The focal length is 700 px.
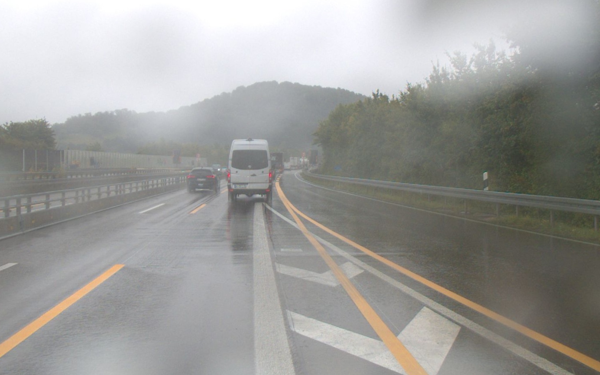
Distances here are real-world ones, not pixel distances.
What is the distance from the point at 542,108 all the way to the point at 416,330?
2098 cm

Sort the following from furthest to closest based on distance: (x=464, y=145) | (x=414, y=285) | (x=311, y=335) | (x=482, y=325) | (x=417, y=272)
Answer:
(x=464, y=145), (x=417, y=272), (x=414, y=285), (x=482, y=325), (x=311, y=335)

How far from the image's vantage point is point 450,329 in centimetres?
689

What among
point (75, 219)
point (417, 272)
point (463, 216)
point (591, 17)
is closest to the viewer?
point (417, 272)

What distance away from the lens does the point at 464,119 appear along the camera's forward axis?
35.0 meters

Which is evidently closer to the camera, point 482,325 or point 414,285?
point 482,325

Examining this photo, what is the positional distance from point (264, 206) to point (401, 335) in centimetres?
2064

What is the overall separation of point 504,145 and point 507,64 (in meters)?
4.02

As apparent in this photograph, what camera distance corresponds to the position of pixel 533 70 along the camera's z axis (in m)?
28.1

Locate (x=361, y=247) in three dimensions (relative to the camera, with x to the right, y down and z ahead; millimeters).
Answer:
(1187, 1091, 13521)

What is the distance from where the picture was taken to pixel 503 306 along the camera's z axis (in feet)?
25.9

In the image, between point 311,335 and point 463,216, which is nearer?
point 311,335

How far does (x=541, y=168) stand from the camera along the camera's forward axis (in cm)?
2610

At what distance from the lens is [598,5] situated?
88.6 ft

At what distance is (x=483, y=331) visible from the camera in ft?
22.2

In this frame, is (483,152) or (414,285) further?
(483,152)

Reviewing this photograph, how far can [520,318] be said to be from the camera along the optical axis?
733 cm

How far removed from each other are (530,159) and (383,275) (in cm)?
1881

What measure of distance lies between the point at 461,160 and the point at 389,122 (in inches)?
699

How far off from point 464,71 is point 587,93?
1375 cm

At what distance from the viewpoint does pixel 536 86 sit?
26.2 metres

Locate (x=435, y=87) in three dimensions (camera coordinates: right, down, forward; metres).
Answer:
(7.90, -5.58, 41.26)

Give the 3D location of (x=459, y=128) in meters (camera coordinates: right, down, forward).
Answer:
(7.62, -2.67, 33.70)
